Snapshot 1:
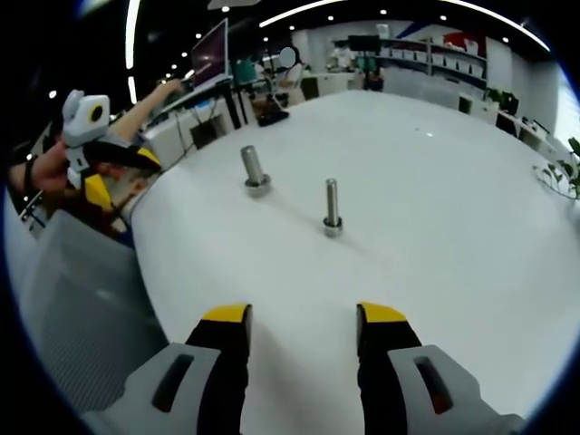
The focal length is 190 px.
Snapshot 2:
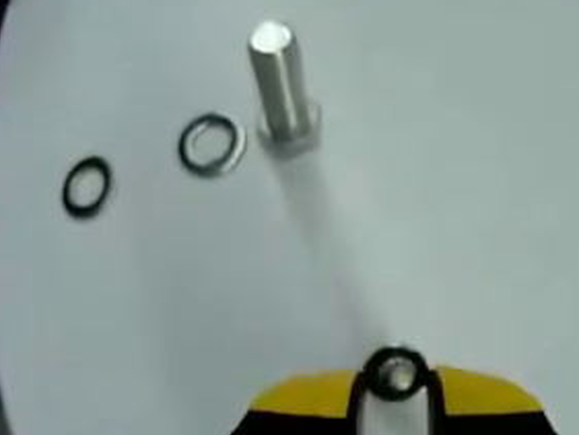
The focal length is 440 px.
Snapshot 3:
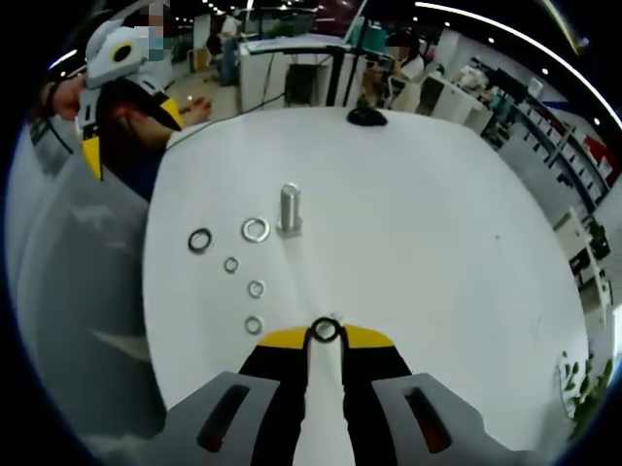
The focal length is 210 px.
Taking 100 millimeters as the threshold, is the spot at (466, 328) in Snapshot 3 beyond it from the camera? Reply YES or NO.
YES.
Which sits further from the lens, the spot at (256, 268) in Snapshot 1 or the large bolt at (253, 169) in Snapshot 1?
large bolt at (253, 169) in Snapshot 1
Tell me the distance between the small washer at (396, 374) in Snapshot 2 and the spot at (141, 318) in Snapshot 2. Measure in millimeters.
121
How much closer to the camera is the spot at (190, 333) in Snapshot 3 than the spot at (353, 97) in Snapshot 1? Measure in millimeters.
537
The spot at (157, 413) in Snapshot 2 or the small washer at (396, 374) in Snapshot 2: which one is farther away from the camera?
spot at (157, 413) in Snapshot 2
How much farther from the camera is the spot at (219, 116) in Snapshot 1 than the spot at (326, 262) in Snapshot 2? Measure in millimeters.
1629
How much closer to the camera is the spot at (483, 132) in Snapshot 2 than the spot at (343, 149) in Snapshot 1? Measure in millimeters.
124
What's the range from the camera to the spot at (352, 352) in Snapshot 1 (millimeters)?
111
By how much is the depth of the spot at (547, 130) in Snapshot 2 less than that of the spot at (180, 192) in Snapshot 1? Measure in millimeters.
123
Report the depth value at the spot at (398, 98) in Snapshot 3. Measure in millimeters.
1561
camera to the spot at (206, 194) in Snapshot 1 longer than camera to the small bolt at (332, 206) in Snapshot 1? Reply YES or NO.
YES.
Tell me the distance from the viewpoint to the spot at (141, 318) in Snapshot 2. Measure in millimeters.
193
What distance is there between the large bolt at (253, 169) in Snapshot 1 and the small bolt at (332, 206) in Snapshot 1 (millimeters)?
119
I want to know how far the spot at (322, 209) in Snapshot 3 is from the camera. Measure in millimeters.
278
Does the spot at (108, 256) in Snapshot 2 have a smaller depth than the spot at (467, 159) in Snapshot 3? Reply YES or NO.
YES.
